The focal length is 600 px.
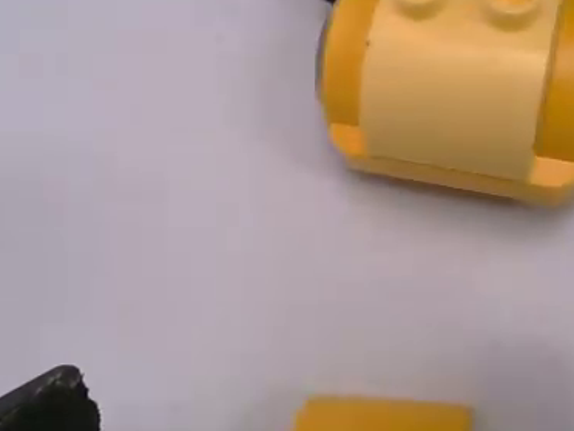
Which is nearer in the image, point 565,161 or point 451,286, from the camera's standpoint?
point 565,161

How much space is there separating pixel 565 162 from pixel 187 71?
10.5cm

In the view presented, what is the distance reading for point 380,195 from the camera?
13.9 cm

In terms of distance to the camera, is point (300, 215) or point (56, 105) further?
point (56, 105)

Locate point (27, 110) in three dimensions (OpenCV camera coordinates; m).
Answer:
(-0.073, -0.030, 0.181)

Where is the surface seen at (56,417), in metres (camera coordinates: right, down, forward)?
(-0.032, 0.028, 0.092)

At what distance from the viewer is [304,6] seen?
16.3cm

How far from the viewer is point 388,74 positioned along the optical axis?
0.347 feet

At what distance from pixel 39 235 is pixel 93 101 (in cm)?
3.9

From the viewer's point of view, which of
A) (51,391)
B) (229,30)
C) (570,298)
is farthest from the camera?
(229,30)

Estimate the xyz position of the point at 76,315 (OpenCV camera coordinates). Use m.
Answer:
(-0.049, 0.024, 0.154)

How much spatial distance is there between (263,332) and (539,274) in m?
0.061

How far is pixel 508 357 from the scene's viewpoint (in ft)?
0.389

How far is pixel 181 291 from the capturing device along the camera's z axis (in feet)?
0.482

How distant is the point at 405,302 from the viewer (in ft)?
0.423

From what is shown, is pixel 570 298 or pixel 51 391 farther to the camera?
pixel 570 298

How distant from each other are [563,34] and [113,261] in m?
0.115

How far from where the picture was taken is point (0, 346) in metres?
0.157

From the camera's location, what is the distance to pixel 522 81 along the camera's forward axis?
0.315 ft

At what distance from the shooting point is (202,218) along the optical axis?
0.151 m

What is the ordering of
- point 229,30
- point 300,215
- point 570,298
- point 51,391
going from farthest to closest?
1. point 229,30
2. point 300,215
3. point 570,298
4. point 51,391

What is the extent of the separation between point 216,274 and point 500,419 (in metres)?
0.070

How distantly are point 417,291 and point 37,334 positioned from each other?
9.2 cm
